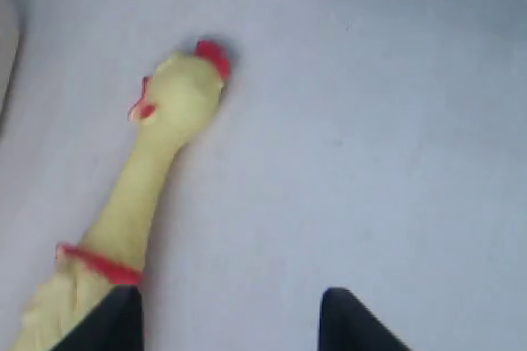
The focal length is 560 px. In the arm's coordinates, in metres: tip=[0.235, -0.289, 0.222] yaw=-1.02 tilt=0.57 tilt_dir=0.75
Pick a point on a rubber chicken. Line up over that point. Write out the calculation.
Rubber chicken: at (176, 106)
Spot straight below the gripper: (276, 303)
Offset right in the picture ≈ -0.058 m
Offset up in the picture ≈ 0.118 m
Picture right, in the arm's axes = (cos(yaw), sin(yaw)) = (cos(-1.02), sin(-1.02)) = (0.523, -0.852)
Picture up, in the arm's axes = (-sin(yaw), cos(yaw)) = (0.852, 0.523)
Move = offset right × picture right + offset up × picture up = -0.058 × (0.523, -0.852) + 0.118 × (0.852, 0.523) = (0.070, 0.111) m
Goal = tip + move = (0.235, -0.289) + (0.070, 0.111) = (0.305, -0.178) m
Distance to move = √(0.070² + 0.111²) = 0.131 m
Lined up before the move (within 0.02 m)? 0.131 ≥ 0.02, so no
